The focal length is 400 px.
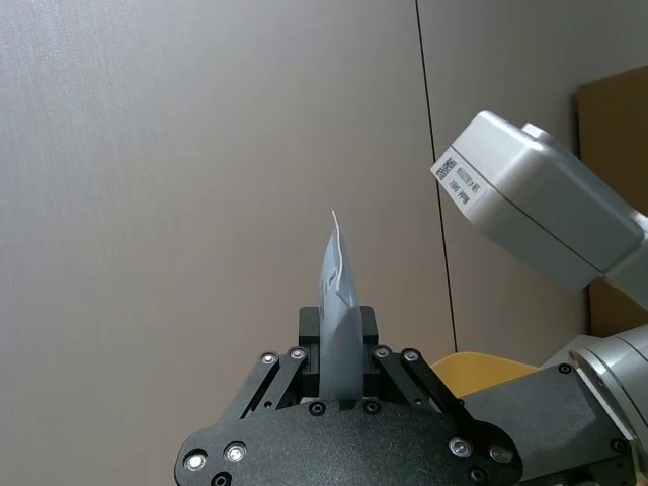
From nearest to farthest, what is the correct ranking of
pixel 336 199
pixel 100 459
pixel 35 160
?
pixel 35 160 < pixel 100 459 < pixel 336 199

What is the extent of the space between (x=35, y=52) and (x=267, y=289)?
26.4cm

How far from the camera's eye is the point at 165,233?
341 millimetres

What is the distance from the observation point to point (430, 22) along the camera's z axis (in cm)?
53.7

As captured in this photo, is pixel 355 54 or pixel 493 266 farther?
pixel 493 266

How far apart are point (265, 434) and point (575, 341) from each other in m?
0.92

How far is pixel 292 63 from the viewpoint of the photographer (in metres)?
0.41

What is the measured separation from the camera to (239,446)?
102mm

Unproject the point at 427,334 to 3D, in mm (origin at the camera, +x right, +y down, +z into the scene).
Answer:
(145, 124, 551)

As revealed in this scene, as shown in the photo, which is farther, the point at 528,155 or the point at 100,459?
the point at 100,459

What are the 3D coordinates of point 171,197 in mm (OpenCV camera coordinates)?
(-131, -40, 343)

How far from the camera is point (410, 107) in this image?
20.38 inches

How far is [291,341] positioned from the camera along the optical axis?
0.42 meters

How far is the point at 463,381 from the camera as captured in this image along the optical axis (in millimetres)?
578

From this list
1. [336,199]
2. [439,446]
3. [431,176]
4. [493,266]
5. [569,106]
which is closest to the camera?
[439,446]

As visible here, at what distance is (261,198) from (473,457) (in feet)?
1.09

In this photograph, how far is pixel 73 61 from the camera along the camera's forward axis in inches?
11.70

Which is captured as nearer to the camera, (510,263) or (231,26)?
(231,26)

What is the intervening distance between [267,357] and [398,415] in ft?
0.17

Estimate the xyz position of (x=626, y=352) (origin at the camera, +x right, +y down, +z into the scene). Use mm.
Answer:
(127, 45, 165)

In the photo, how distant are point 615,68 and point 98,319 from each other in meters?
1.14

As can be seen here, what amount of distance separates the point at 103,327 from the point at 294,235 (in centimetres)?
19.3

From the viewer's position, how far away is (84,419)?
307mm
